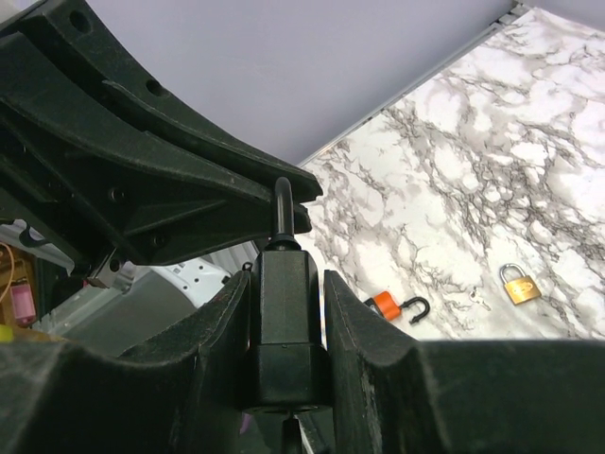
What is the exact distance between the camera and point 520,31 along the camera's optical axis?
2.377ft

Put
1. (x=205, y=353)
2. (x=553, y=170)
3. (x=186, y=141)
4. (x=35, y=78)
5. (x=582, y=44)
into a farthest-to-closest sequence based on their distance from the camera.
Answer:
(x=582, y=44) > (x=553, y=170) > (x=186, y=141) > (x=35, y=78) > (x=205, y=353)

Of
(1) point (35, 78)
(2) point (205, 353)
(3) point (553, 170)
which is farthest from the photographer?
(3) point (553, 170)

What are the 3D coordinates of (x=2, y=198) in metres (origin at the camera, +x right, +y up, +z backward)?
(-0.110, 0.011, -0.133)

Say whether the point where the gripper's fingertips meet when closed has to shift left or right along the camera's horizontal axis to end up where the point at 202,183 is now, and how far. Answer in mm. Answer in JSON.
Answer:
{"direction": "left", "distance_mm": 33}

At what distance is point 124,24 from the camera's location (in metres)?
0.505

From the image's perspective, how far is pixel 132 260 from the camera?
0.173 meters

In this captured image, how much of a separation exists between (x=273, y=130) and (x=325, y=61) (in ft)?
0.532

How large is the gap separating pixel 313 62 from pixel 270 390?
67.2cm

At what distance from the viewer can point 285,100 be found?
2.318 ft

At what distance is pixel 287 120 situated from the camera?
2.429ft

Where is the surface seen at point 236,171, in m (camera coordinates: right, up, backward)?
(-0.028, 0.024, -0.155)

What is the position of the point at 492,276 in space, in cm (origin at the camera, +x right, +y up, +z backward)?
(27.5, -7.0, -53.9)

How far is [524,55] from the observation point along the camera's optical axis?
695 millimetres

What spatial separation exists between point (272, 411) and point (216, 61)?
0.601 m

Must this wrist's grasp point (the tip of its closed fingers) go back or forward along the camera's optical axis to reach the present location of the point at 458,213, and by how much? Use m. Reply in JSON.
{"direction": "forward", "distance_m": 0.454}

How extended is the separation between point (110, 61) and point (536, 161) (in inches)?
25.16

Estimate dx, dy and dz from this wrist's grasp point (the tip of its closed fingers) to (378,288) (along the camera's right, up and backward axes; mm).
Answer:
(124, -77, -449)

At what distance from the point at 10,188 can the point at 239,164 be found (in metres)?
0.082

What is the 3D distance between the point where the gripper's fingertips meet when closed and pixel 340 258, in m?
0.506

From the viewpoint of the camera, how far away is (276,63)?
64.5cm

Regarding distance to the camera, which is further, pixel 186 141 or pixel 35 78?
pixel 186 141

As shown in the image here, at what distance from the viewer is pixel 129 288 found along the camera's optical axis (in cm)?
81.6

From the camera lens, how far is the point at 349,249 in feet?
2.135

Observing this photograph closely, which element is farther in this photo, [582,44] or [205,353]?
[582,44]

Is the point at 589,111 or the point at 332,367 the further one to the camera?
the point at 589,111

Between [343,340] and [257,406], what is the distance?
0.131 ft
